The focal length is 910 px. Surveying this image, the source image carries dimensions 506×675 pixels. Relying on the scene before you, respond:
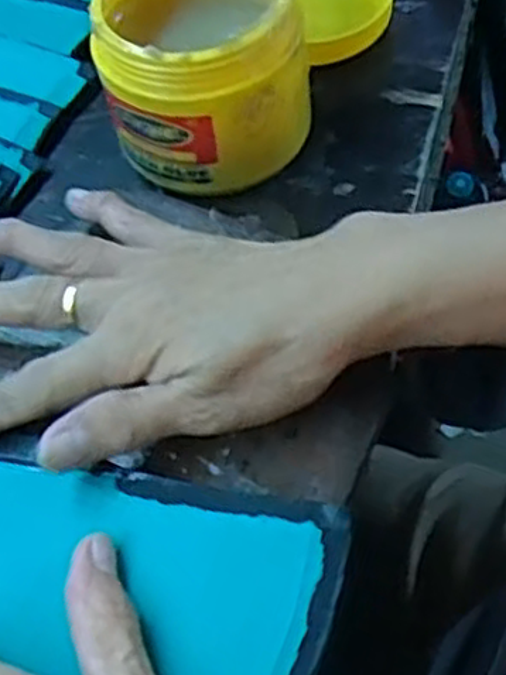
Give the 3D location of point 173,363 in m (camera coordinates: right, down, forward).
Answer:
(-0.028, 0.009, 0.320)

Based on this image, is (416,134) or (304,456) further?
(416,134)

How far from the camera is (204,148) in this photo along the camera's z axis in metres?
0.398

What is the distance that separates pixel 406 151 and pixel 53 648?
271mm

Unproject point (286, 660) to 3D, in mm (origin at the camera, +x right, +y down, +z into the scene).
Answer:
(11, 100, 291)

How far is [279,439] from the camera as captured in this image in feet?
1.120

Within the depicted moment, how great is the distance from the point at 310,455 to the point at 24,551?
0.340 ft

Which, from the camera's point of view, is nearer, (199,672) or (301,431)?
(199,672)

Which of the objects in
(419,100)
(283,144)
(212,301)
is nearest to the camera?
(212,301)

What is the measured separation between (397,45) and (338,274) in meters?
0.211

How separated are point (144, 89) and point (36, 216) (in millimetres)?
94

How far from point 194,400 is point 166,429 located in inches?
0.59

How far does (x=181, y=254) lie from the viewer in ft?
1.142

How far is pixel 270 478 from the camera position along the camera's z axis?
337 mm

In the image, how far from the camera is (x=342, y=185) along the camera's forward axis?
17.00 inches

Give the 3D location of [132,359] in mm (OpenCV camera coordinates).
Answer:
(-43, 8, 328)

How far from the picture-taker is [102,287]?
350 millimetres

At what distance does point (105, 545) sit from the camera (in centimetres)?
30.5

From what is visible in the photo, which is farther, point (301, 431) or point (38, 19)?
point (38, 19)

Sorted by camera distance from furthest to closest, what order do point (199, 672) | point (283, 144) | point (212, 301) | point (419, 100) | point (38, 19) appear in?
point (38, 19) > point (419, 100) > point (283, 144) > point (212, 301) > point (199, 672)

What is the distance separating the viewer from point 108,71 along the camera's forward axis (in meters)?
0.389

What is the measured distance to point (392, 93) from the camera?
461 millimetres

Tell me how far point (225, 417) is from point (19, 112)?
23.0 cm
